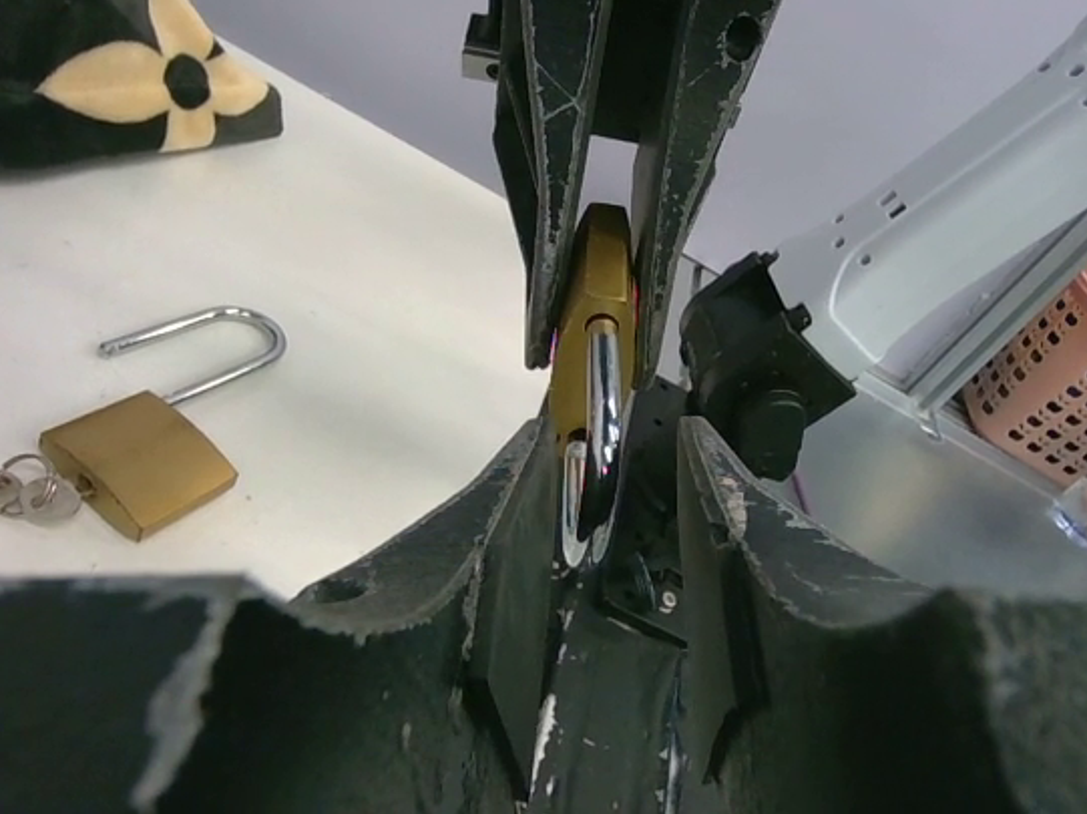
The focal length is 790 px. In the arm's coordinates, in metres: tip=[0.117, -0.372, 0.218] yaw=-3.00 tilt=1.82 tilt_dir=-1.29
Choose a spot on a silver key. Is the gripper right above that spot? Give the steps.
Silver key: at (49, 499)
Spot straight below the gripper: (614, 433)
Offset right in the picture: about -0.135 m
Offset up in the picture: about 0.091 m (as if seen from straight overhead; perspective puts the point's pixel below the landing spot)
Picture right, in the arm's axes = (cos(yaw), sin(yaw)) = (cos(-3.00), sin(-3.00)) = (-0.990, -0.141)
Picture up, in the arm's axes = (-sin(yaw), cos(yaw)) = (0.141, -0.990)
Move = offset right * picture right + offset up * picture up = -0.135 * (-0.990, -0.141) + 0.091 * (0.141, -0.990) = (0.146, -0.071) m
Target = tip + move = (0.117, -0.372) + (0.146, -0.071) = (0.263, -0.443) m
Length of the move = sqrt(0.146^2 + (-0.071)^2) = 0.162 m
Lined up (within 0.02 m)? 0.162 >= 0.02, so no
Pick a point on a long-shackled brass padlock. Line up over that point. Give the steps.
Long-shackled brass padlock: at (143, 465)
Spot straight below the gripper: (614, 433)
Offset right in the picture: about -0.111 m
Offset up in the picture: about 0.111 m (as if seen from straight overhead; perspective puts the point's pixel below the landing spot)
Picture right, in the arm's axes = (cos(yaw), sin(yaw)) = (cos(-3.00), sin(-3.00)) = (-0.990, -0.141)
Picture up, in the arm's axes = (-sin(yaw), cos(yaw)) = (0.141, -0.990)
Move = offset right * picture right + offset up * picture up = -0.111 * (-0.990, -0.141) + 0.111 * (0.141, -0.990) = (0.126, -0.094) m
Target = tip + move = (0.117, -0.372) + (0.126, -0.094) = (0.243, -0.466) m
Length of the move = sqrt(0.126^2 + (-0.094)^2) = 0.157 m
Already lined up (within 0.02 m)? 0.157 >= 0.02, so no
